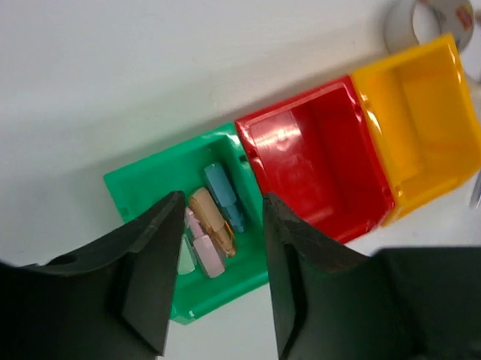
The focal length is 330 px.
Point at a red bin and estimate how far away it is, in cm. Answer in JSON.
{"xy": [309, 147], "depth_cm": 38.0}
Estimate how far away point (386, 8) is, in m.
0.39
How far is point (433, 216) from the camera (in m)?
0.42
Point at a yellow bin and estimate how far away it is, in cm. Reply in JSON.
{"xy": [413, 94], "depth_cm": 38.6}
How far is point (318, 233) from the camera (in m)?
0.10
